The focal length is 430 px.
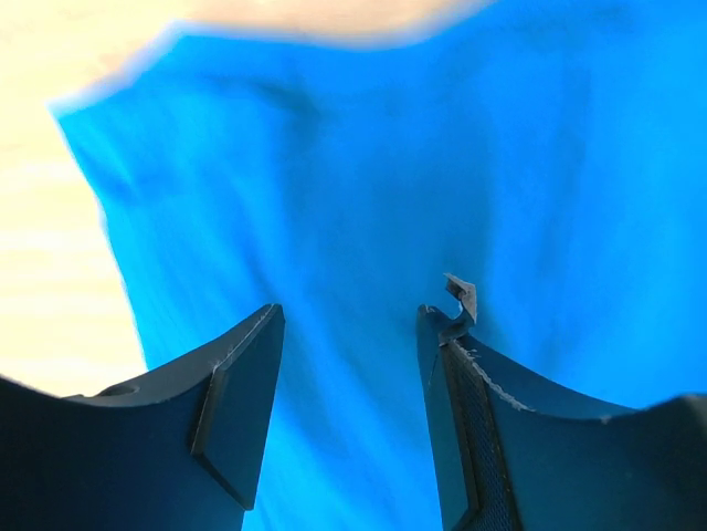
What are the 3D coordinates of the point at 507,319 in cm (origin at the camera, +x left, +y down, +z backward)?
(-5.1, 1.8, -14.4)

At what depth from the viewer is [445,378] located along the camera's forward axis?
10.7 centimetres

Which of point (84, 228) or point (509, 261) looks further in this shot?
point (84, 228)

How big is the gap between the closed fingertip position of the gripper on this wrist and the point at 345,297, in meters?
0.012

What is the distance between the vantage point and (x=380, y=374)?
0.159 metres

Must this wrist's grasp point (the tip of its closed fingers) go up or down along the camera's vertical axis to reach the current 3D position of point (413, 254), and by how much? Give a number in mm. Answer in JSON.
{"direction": "up", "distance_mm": 21}

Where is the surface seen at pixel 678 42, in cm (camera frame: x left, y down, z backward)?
(-9.0, -6.1, -11.9)

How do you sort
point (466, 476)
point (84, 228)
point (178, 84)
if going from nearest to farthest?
point (466, 476) → point (178, 84) → point (84, 228)

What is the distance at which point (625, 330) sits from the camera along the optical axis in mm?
135

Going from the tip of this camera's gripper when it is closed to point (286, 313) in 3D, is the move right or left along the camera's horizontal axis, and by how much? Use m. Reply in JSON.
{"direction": "left", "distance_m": 0.024}

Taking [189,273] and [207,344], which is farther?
[189,273]

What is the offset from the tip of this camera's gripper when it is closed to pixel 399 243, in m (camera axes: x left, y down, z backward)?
(-0.018, -0.025, -0.001)

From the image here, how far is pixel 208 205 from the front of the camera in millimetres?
170

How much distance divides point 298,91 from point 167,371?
10.7cm

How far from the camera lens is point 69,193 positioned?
7.51 inches

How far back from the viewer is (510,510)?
68mm

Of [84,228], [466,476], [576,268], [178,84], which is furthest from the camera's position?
[84,228]

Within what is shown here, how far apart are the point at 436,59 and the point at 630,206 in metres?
0.075

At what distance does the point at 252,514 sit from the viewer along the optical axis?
7.48 inches

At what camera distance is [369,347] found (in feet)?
0.522

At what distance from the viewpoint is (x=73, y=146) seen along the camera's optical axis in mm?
184

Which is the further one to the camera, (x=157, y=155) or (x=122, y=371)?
(x=122, y=371)

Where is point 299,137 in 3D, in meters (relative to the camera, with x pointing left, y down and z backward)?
(0.020, -0.045, -0.153)

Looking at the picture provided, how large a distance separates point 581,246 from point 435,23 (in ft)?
0.278

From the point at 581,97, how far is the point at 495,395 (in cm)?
9.8

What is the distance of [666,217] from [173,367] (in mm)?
140

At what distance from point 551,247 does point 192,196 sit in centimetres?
13.3
